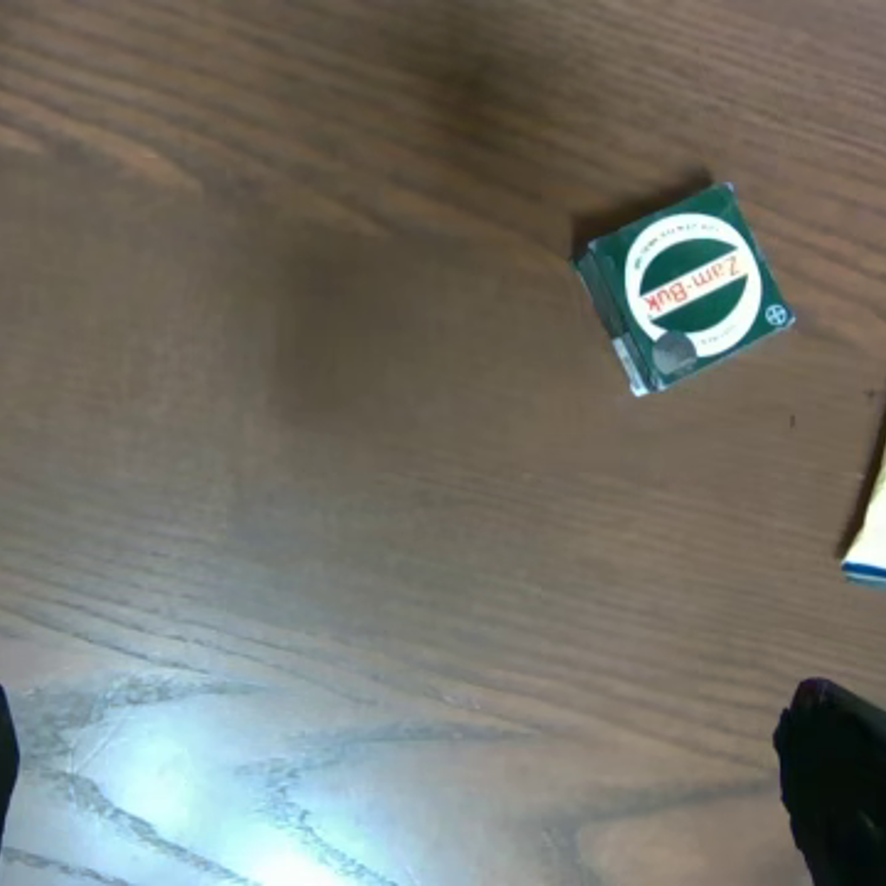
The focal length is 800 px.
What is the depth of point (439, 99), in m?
0.325
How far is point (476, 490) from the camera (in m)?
0.316
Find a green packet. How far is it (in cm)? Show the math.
Pixel: (687, 299)
Edge pixels: (607, 325), (758, 253)
Span in the image = √((758 − 607)² + (325 − 253)²) = 167 px
Actual span ≈ 6.4 cm
Depth = focal length × actual span ÷ span in the image = 800 × 6.4 ÷ 167 = 30.7 cm
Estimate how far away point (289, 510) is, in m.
0.308
